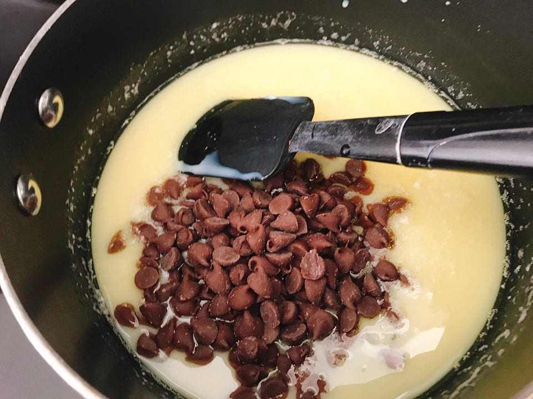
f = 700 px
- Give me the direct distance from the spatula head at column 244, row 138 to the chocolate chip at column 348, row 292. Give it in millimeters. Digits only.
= 75
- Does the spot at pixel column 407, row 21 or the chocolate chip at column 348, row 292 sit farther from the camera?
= spot at pixel column 407, row 21
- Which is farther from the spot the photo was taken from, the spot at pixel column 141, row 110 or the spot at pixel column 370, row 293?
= spot at pixel column 141, row 110
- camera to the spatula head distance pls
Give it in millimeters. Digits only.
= 286
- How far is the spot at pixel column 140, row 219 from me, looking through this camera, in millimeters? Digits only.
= 291
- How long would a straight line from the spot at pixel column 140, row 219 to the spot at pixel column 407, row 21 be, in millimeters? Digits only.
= 144
